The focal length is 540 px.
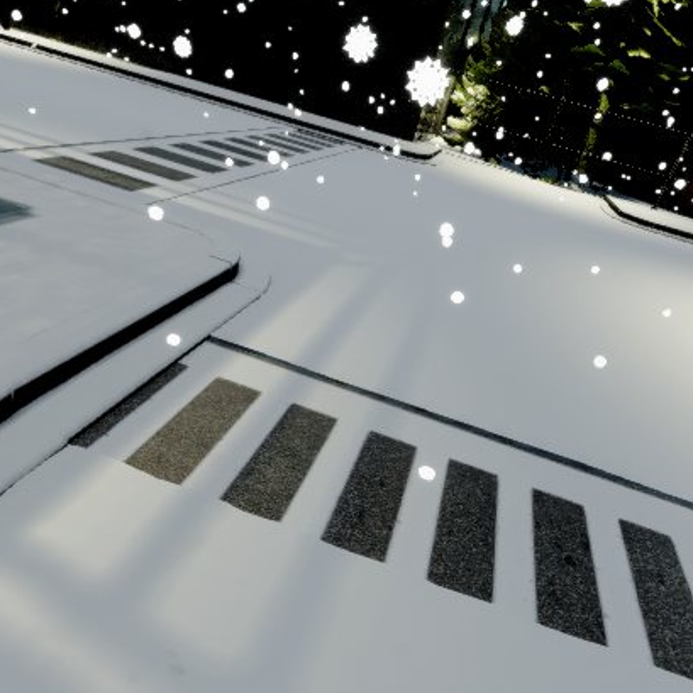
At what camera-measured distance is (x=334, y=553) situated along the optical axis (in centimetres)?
319

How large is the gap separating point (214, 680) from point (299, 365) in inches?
125

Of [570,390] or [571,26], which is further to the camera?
[571,26]

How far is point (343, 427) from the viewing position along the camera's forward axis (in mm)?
4471

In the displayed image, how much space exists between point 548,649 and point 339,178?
13077 millimetres

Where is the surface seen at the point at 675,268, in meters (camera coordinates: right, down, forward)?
(8.53, -1.93, 14.49)

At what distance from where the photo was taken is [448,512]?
381 cm

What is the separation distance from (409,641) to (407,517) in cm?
100

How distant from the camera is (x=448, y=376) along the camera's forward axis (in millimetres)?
5729

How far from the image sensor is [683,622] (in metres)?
3.36

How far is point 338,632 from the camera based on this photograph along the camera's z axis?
269 cm

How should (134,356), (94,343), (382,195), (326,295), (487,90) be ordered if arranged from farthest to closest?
(487,90), (382,195), (326,295), (134,356), (94,343)

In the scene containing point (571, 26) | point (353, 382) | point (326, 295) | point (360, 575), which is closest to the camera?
point (360, 575)

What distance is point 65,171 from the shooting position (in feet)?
30.3

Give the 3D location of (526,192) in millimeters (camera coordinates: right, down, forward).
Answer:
(6664, -5575, 21053)

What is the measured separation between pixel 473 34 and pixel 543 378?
34334 mm

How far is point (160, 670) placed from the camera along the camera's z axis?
2307 millimetres

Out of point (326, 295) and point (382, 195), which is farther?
point (382, 195)

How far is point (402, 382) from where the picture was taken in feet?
17.6

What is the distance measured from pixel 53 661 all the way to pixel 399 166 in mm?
18531

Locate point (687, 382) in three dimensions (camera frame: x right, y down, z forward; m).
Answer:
(4.55, 0.51, 7.27)

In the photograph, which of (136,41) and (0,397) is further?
(136,41)

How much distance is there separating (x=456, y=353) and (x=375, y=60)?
69.8ft
